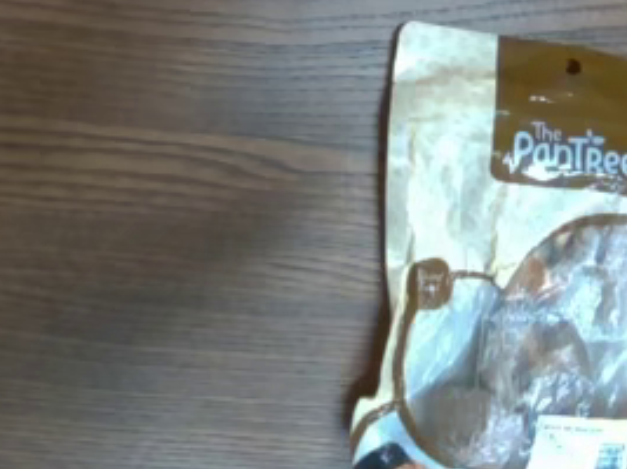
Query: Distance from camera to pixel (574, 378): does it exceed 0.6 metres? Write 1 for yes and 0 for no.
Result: 0
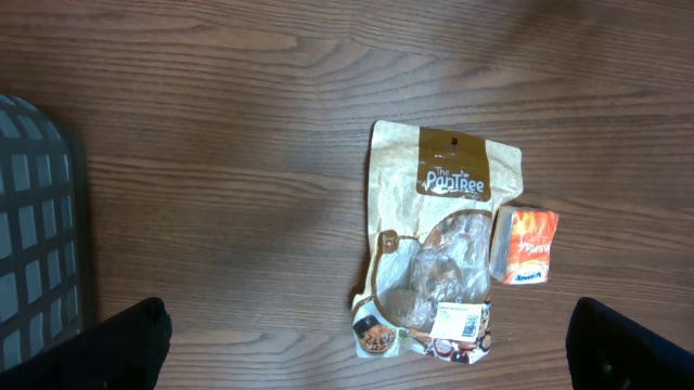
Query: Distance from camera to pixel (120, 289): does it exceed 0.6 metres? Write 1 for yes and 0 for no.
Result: 0
